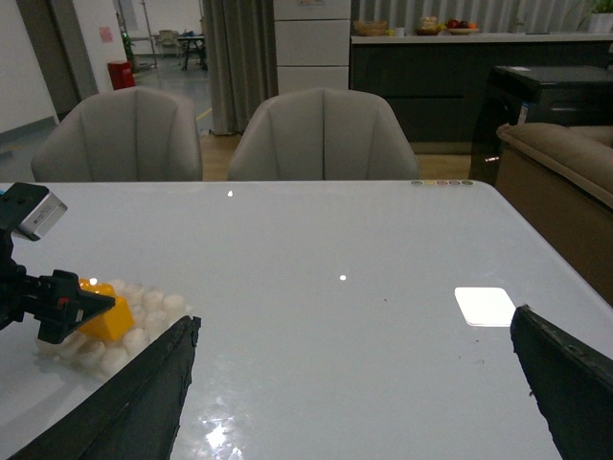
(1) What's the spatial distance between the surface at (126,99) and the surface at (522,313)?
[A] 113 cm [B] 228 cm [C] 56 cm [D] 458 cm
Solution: [A] 113 cm
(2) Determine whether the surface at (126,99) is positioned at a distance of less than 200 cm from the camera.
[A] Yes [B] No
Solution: [A] Yes
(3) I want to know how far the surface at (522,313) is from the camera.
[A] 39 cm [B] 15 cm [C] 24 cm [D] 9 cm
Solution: [D] 9 cm
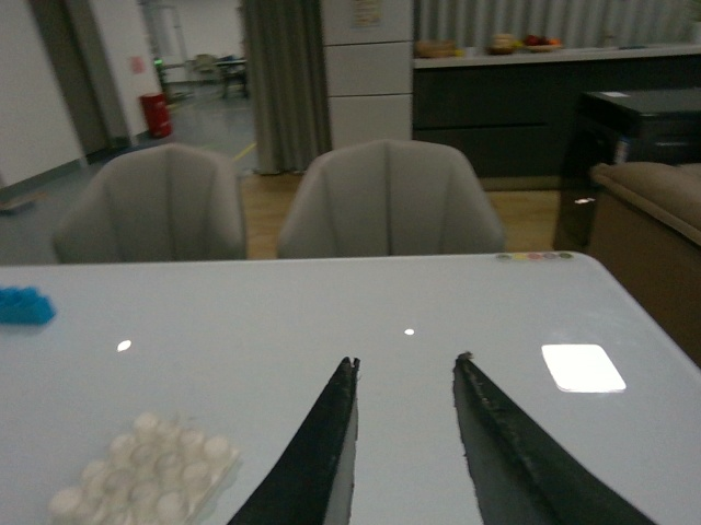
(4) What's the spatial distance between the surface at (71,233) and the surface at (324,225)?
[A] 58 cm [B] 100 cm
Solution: [A] 58 cm
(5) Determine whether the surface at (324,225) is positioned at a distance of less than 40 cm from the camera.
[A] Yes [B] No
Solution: [B] No
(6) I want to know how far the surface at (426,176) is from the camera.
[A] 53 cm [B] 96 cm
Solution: [B] 96 cm
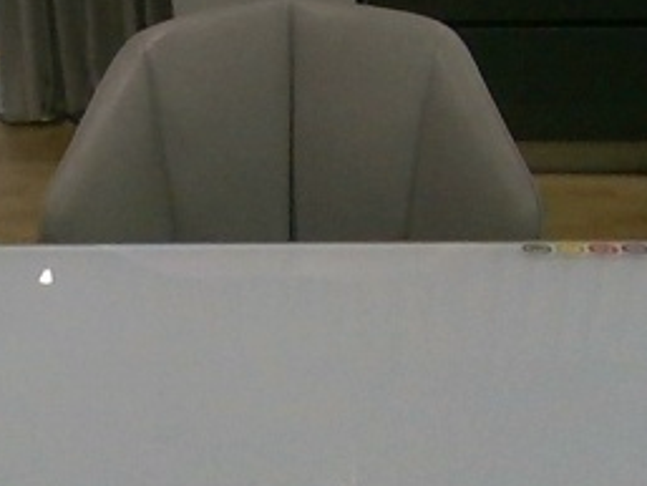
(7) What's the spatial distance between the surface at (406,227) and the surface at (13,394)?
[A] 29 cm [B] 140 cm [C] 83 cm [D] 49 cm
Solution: [D] 49 cm
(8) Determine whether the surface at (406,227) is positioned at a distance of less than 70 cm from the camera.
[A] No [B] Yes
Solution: [A] No
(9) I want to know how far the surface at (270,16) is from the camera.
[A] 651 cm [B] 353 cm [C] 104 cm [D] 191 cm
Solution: [C] 104 cm
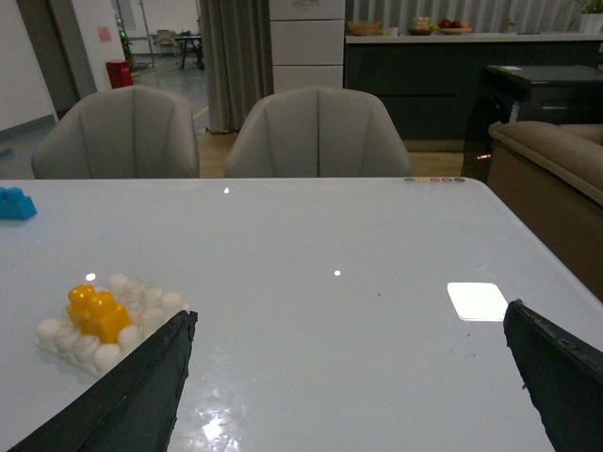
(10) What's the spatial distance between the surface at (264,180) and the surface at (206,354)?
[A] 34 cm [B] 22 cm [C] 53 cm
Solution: [C] 53 cm
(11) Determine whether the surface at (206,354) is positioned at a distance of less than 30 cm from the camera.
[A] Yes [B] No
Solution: [B] No
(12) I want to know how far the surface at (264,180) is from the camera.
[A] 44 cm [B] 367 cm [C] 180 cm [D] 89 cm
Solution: [D] 89 cm
